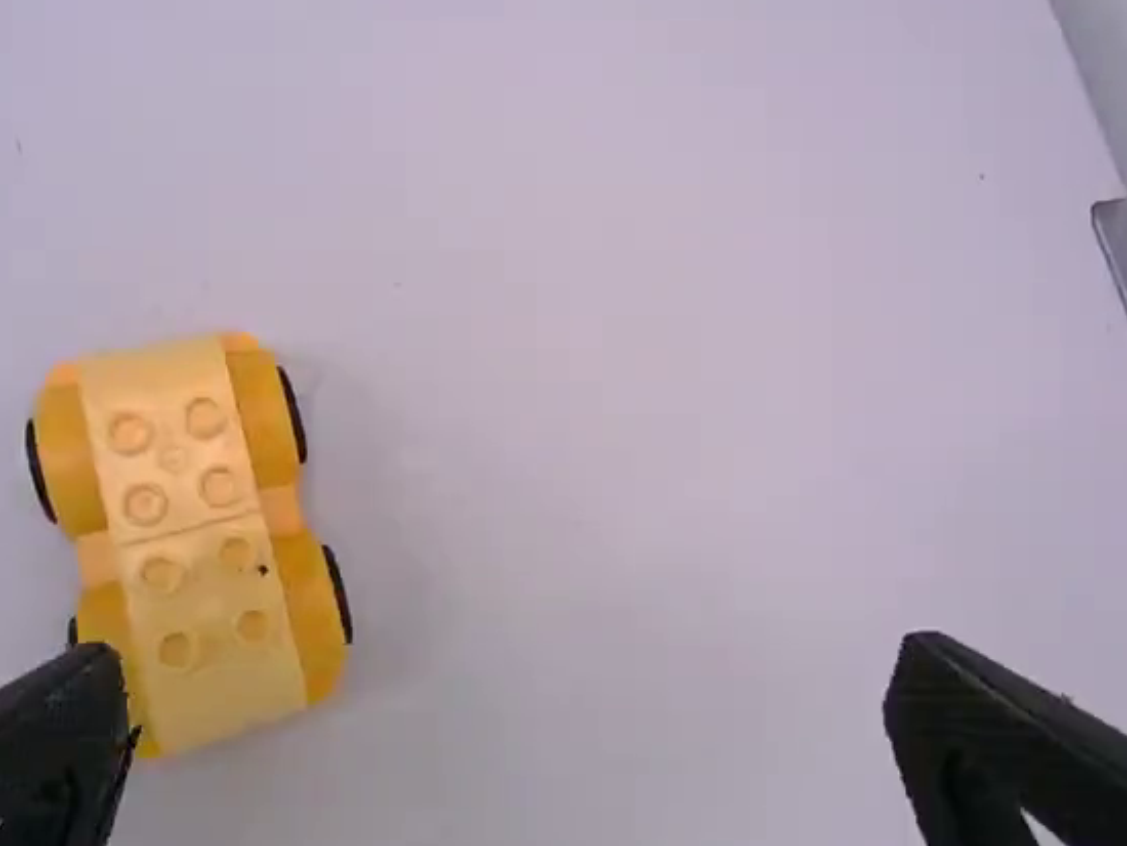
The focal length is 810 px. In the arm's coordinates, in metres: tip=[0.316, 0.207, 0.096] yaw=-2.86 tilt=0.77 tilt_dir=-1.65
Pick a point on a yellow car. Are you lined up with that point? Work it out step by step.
Yellow car: at (164, 451)
Spot straight below the gripper: (354, 638)
Gap right in the image ~ -0.048 m
Gap up in the image ~ 0.042 m
Image right, in the arm's axes = (cos(yaw), sin(yaw)) = (cos(-2.86), sin(-2.86)) = (-0.961, -0.278)
Image up, in the arm's axes = (-sin(yaw), cos(yaw)) = (0.278, -0.961)
Move = gap right * image right + gap up * image up = -0.048 * (-0.961, -0.278) + 0.042 * (0.278, -0.961) = (0.058, -0.027) m
New position = tip + move = (0.316, 0.207) + (0.058, -0.027) = (0.374, 0.180) m
Distance to move = sqrt(0.058**2 + (-0.027)**2) = 0.064 m
Lined up (within 0.02 m)? 0.064 >= 0.02, so no
